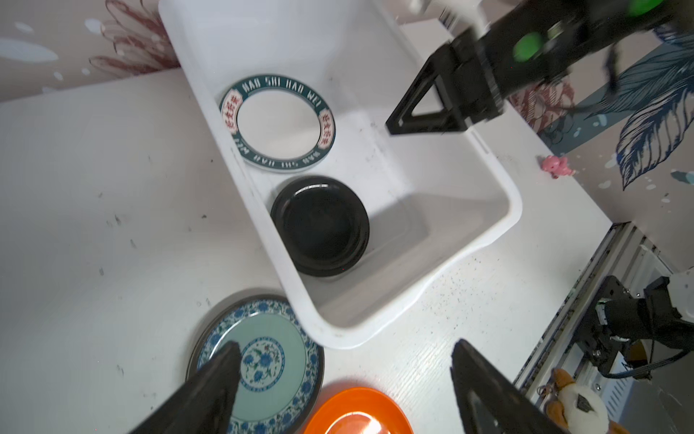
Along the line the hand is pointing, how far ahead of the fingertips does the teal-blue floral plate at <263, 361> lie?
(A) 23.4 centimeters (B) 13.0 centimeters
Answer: B
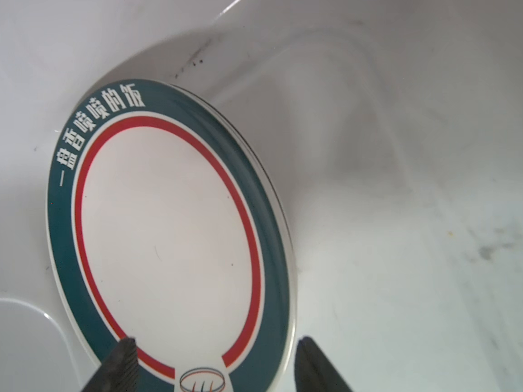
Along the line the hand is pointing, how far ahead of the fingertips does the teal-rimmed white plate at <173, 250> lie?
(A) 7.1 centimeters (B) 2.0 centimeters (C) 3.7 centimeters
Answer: A
